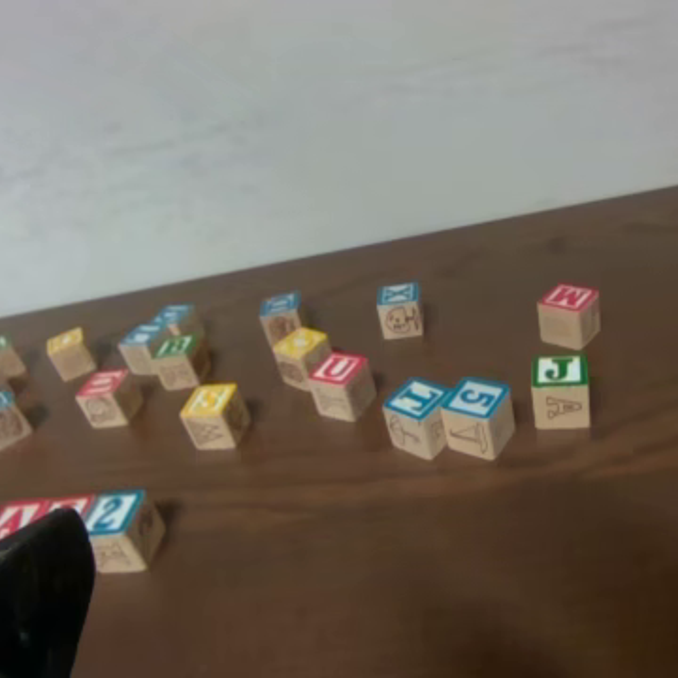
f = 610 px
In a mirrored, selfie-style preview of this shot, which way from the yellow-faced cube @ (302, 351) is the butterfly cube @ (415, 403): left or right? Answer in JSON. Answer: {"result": "left"}
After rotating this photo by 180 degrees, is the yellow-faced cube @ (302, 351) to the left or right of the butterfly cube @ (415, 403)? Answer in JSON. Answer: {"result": "right"}
